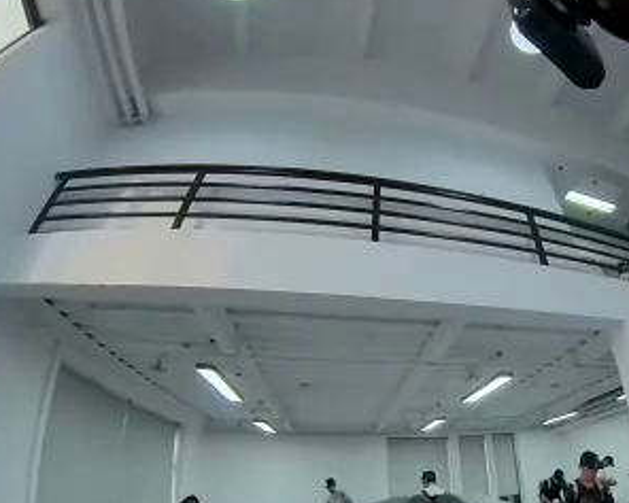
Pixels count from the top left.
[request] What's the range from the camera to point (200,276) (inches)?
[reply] 82.6 in.
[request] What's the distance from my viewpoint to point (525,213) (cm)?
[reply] Roughly 257.8 cm.
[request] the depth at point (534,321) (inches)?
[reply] The camera is 76.0 in from point (534,321).
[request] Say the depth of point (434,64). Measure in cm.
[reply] 385.8 cm.
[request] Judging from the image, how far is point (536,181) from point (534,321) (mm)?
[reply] About 2013 mm, straight-line.
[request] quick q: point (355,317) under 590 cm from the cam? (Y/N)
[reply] Y
